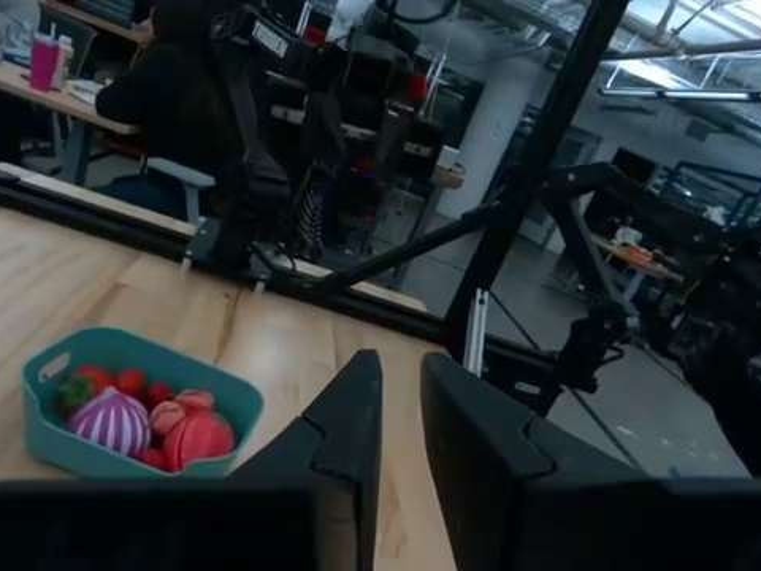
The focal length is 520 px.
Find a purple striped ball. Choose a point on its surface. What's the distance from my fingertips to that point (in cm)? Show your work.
Where the fingertips would meet: pixel (401, 380), depth ≈ 11.0 cm
Purple striped ball: pixel (110, 421), depth ≈ 34.8 cm
Ahead = object depth − fingertip depth = 34.8 − 11.0 = 23.8 cm
Right of the fingertips ≈ -17.6 cm
Down from the fingertips ≈ 7.0 cm
Total distance = √(ahead² + right² + down²) = √(23.8² + (-17.6)² + 7.0²) = 30.4 cm
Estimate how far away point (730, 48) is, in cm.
402.2
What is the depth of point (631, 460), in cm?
248.4
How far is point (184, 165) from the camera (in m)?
1.999
